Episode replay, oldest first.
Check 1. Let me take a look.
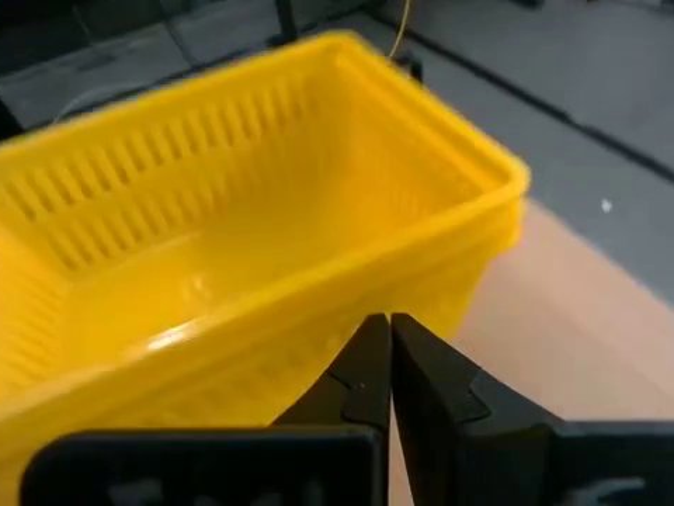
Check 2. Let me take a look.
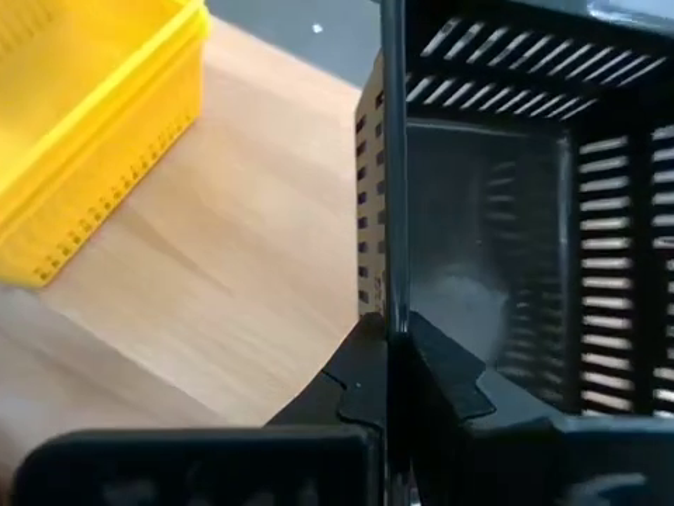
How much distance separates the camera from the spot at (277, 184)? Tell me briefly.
0.249 m from the camera.
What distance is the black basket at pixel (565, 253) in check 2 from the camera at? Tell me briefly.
Roughly 0.177 m.
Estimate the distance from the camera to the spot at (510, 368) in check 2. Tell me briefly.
Depth: 0.169 m.
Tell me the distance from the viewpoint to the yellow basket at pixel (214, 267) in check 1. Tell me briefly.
Depth: 0.204 m.
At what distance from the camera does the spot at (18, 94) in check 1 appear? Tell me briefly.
Approximately 2.833 m.
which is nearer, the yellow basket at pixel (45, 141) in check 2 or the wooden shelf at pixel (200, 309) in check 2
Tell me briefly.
The yellow basket is nearer.
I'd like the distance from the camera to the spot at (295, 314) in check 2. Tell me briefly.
I'd say 0.220 m.
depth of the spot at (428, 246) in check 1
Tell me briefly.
Roughly 0.118 m from the viewpoint.
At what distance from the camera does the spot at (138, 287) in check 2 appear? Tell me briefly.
0.221 m, roughly.
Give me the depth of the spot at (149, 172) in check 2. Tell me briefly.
It's about 0.248 m away.
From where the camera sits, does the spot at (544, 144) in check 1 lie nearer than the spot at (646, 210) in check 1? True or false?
false
